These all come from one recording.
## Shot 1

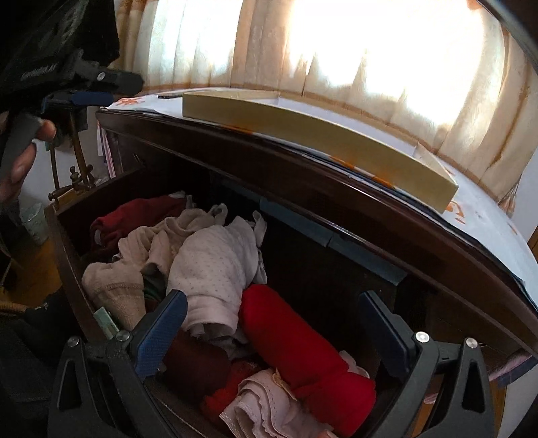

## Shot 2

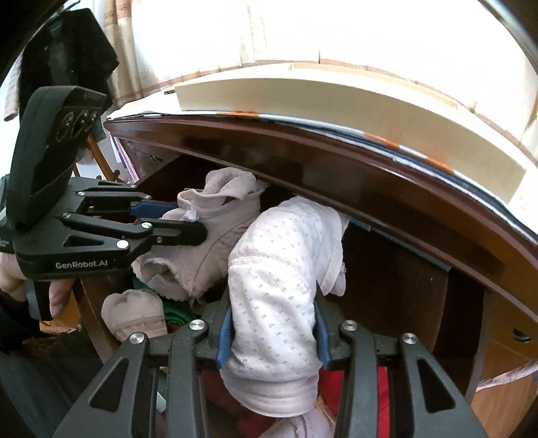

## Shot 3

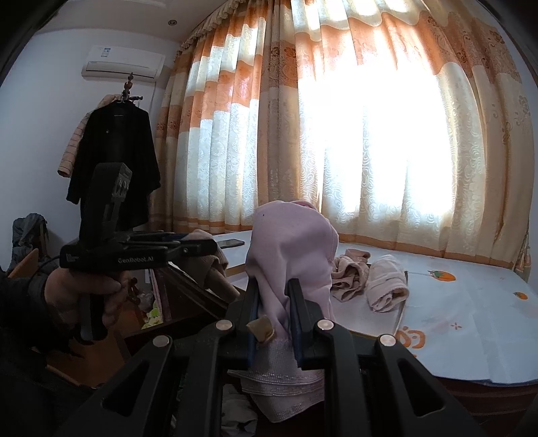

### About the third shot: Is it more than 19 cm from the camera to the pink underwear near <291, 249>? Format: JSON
{"estimate": false}

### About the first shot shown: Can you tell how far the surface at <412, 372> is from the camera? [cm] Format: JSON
{"estimate_cm": 4.6}

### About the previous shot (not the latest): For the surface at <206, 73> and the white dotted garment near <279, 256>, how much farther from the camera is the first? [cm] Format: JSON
{"estimate_cm": 55.8}

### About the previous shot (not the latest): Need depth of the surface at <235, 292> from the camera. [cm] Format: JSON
{"estimate_cm": 9.0}

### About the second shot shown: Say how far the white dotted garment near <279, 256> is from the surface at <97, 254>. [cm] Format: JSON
{"estimate_cm": 9.5}

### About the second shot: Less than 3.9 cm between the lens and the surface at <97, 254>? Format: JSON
{"estimate": false}

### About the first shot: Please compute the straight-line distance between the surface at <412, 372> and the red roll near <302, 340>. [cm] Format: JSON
{"estimate_cm": 11.3}

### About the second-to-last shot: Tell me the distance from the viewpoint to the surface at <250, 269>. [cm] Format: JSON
{"estimate_cm": 9.0}

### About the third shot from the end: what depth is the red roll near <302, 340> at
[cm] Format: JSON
{"estimate_cm": 14.9}

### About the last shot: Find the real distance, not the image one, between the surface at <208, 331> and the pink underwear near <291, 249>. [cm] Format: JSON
{"estimate_cm": 6.6}

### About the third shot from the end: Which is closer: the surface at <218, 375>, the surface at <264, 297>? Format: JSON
{"estimate": "surface at <218, 375>"}

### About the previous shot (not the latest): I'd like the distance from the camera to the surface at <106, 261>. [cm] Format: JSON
{"estimate_cm": 8.4}

